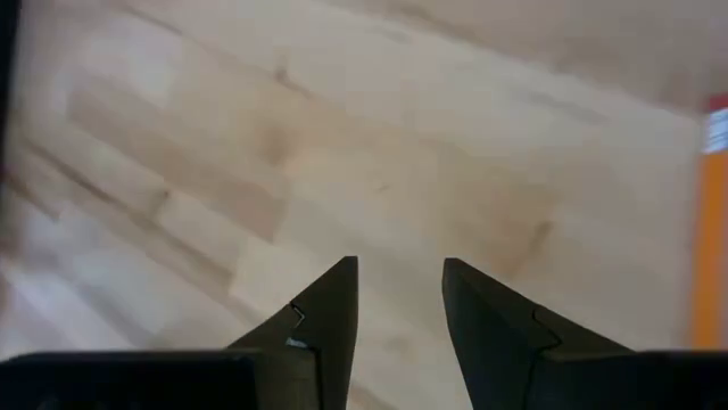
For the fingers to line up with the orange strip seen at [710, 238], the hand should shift 0.12 m to the right.
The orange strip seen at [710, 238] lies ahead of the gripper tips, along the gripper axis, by 0.03 m.
